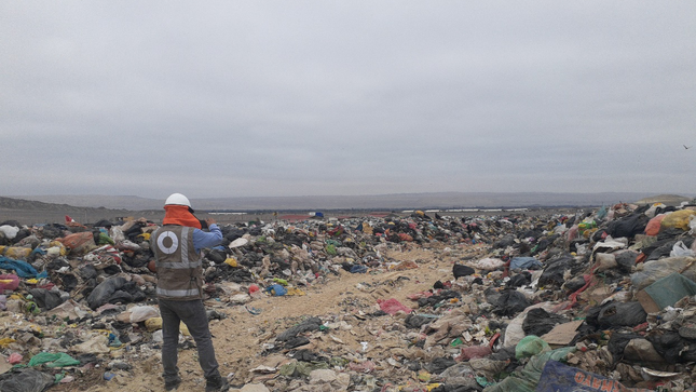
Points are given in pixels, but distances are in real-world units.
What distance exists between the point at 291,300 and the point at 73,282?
4.07 metres

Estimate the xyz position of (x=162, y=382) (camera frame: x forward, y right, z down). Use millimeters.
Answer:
(4168, -1988, 2000)

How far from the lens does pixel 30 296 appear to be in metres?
6.24

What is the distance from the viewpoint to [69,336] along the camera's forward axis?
5.18 metres

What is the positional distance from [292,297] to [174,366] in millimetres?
4616

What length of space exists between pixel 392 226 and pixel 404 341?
515 inches

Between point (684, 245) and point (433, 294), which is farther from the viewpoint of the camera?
point (433, 294)

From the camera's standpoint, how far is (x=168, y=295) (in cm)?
378

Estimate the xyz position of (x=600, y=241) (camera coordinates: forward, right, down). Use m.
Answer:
(7.37, 4.78, 0.86)

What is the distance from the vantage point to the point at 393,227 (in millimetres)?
18281

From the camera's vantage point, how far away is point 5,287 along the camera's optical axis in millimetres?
6211

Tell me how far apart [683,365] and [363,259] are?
1082cm

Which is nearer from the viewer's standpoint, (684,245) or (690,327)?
(690,327)

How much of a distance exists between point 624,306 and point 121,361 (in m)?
5.57

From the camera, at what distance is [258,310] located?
288 inches

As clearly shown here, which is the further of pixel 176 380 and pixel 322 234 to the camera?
pixel 322 234

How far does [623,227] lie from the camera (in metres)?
7.48

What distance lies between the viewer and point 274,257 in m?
10.8

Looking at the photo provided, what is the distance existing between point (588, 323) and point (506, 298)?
199cm

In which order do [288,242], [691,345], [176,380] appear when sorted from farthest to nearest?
1. [288,242]
2. [176,380]
3. [691,345]

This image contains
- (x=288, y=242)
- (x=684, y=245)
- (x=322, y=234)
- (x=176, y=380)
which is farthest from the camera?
(x=322, y=234)

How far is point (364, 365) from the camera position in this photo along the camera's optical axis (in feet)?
14.7

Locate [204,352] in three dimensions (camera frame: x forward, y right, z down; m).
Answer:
(3.87, -1.43, 1.56)
